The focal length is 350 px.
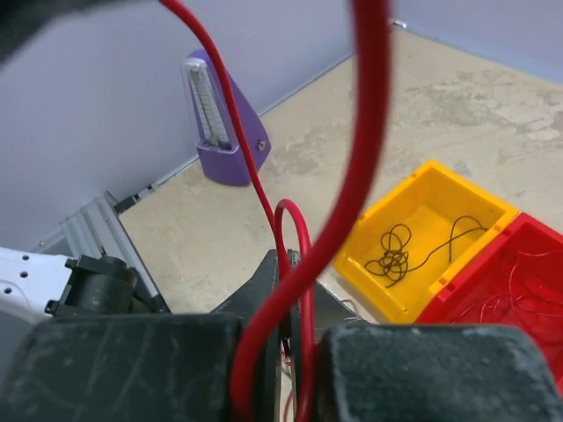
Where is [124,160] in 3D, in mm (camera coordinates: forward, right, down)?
(628, -299, -102)

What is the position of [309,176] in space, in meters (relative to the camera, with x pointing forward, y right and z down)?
(0.568, 0.034, -0.066)

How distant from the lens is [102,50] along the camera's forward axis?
0.508m

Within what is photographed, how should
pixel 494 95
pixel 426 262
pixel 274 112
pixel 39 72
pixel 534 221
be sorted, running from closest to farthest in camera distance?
1. pixel 534 221
2. pixel 426 262
3. pixel 39 72
4. pixel 494 95
5. pixel 274 112

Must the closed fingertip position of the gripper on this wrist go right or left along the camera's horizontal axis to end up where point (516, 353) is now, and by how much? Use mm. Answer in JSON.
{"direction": "right", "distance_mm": 23}

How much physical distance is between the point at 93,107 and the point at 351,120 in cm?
43.0

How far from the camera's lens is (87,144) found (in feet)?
1.878

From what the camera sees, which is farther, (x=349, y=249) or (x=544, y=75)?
(x=544, y=75)

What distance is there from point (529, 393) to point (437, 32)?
85.7cm

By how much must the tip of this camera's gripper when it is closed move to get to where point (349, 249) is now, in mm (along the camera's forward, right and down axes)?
(273, 76, 22)

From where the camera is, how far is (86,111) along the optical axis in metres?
0.542

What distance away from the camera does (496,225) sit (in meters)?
0.368

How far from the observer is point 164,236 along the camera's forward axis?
22.05 inches

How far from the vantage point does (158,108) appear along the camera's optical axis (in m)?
0.610

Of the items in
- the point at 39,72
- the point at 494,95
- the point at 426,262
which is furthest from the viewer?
the point at 494,95

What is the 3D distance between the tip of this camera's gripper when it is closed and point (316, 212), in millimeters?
378

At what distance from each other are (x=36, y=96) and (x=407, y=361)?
622 millimetres

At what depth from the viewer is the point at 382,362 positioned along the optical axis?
0.031m

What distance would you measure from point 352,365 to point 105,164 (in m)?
0.675

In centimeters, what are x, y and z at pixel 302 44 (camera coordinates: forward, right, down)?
(71.6, 2.8, -35.8)

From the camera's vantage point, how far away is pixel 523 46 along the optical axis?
607 mm

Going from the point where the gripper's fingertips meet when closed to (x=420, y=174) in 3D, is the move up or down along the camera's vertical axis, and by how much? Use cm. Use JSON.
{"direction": "up", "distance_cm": 7.0}

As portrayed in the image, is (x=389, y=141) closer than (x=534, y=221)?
No

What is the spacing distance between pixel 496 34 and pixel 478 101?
6.34 inches

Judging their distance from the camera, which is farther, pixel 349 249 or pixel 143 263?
pixel 143 263

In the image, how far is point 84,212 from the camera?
0.625m

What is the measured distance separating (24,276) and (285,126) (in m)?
0.465
